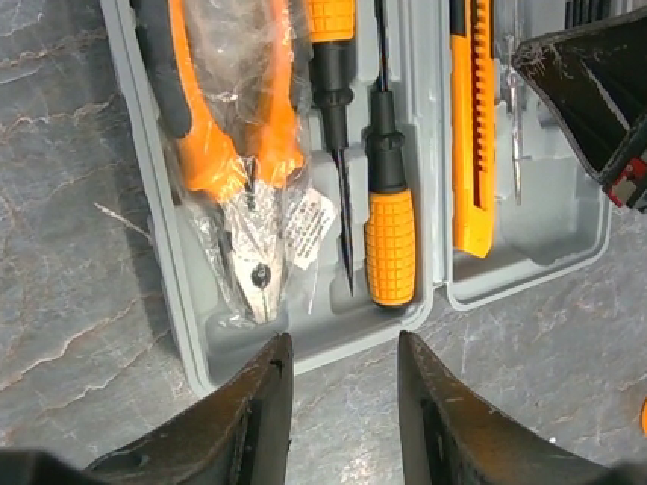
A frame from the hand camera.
(1) point (352, 250) or point (226, 211) nearer to camera
Solution: point (226, 211)
(2) Which one is deeper in the image, point (606, 50) or point (138, 9)?
Solution: point (606, 50)
(3) Quick one: depth of point (309, 209)? A rough figure will do.
Solution: ~237 mm
(4) i need the depth for point (453, 82)
A rough figure will do.
Solution: ~257 mm
(5) Tell me how far into the scene point (370, 164) sits, measured from the camera. A rough figure will do.
Solution: ~253 mm
